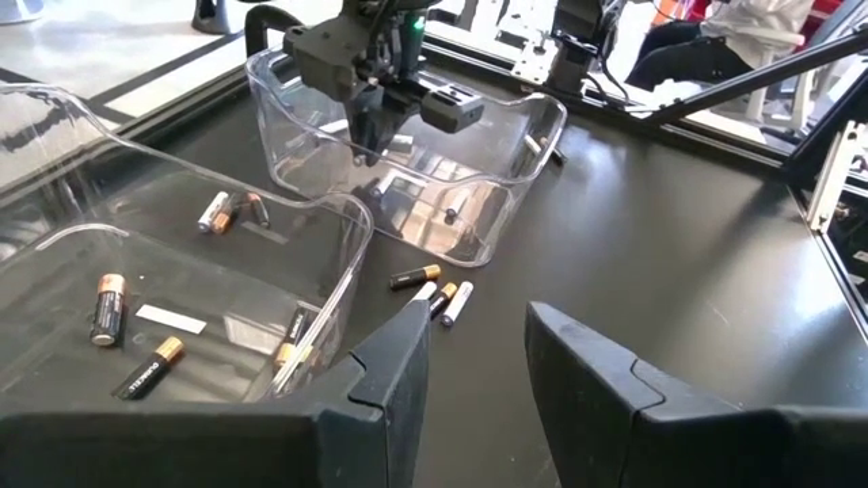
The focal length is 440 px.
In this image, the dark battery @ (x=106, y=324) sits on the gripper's left.
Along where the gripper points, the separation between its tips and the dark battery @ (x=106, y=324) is 14.1 centimeters.
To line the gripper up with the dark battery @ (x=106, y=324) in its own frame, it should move 21.8 centimeters left and 8.2 centimeters down.
